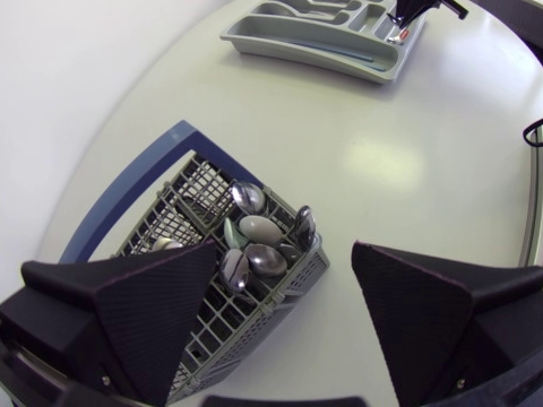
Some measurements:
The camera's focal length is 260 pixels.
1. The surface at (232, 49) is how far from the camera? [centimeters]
50
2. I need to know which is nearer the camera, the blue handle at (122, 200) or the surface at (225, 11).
blue handle at (122, 200)
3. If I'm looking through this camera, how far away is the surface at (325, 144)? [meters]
0.34
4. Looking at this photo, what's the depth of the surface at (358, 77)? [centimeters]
36
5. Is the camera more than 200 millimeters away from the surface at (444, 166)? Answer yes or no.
Yes
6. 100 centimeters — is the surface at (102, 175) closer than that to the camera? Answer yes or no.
Yes
